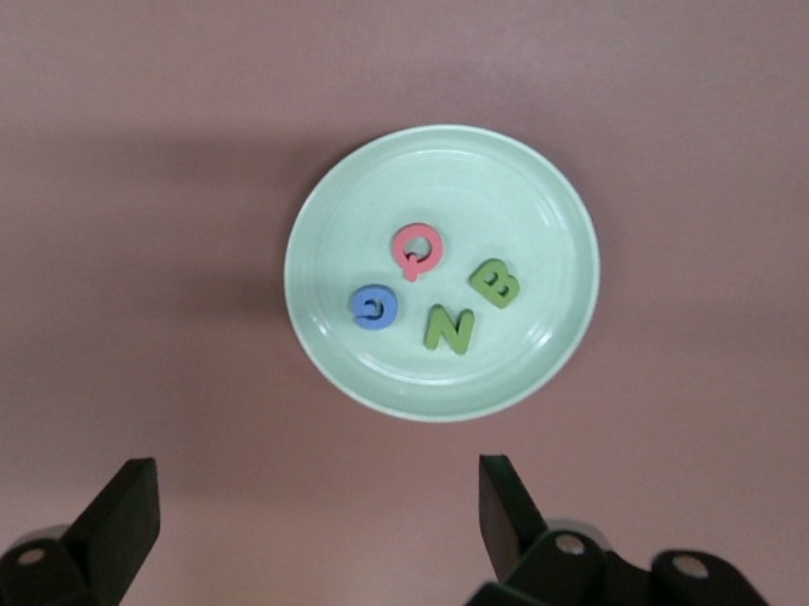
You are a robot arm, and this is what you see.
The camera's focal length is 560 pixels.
Input: What's the planar correction from the current tool axis to the pale green plate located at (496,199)?
Output: 103 mm to the right and 79 mm up, then it's aligned.
Input: Along the viewing direction, how far away is the pale green plate?
Output: 353 mm from the camera.
Input: Find the left/right offset of the green letter located at (458,335) relative to the tips of the gripper.
Output: Probably 83 mm to the right.
